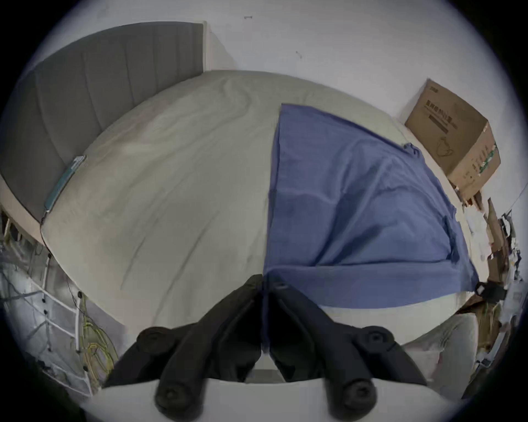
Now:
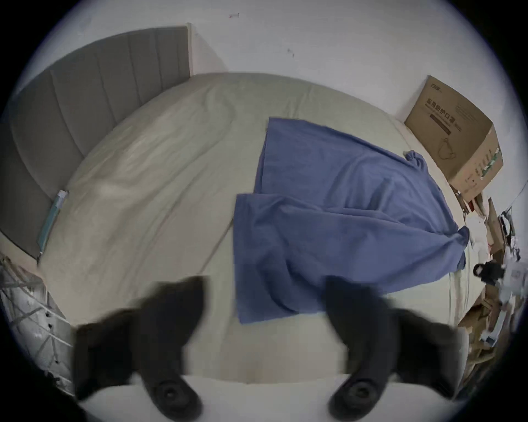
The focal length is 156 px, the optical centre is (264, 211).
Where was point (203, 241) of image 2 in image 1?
[228, 181]
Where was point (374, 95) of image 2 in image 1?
[376, 96]
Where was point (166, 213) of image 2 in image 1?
[193, 162]
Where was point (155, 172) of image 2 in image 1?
[181, 135]
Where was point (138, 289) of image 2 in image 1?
[155, 225]
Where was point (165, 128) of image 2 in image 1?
[187, 106]
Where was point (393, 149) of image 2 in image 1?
[391, 138]
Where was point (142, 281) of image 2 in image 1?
[161, 217]
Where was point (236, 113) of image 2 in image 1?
[252, 99]
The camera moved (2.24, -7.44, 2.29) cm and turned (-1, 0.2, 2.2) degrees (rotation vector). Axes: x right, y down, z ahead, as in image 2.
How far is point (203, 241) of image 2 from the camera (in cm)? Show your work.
Match in image 1: (228, 181)
Lens distortion: small
With the camera's turn undone = (228, 181) rotated by (1, -0.2, -2.2) degrees = (226, 180)
Disparity in y = 180 - 241 = -61 px
Pixels from centre = 180 - 211 = -31 px
Depth = (focal length · move down - pixels from centre · move ahead) / disparity = (156 · (-7.44) - (-31) · 2.29) / (-61) = (-1160.64 - (-70.99)) / (-61) = -1089.65 / (-61) = 17.9 cm
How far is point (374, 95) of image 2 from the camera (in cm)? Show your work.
Match in image 1: (376, 96)
Lens distortion: too large to triangulate
Estimated depth ≈ 64.7 cm
